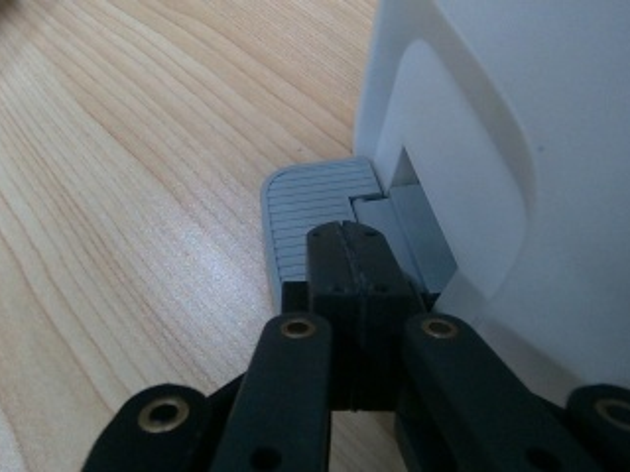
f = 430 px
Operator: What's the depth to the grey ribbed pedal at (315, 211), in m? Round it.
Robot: 0.12
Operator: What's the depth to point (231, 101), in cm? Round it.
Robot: 18
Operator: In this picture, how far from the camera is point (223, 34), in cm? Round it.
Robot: 21
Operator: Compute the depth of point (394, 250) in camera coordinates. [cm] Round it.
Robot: 10
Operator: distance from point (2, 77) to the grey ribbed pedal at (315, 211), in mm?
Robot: 152
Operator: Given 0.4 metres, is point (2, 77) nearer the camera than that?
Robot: yes
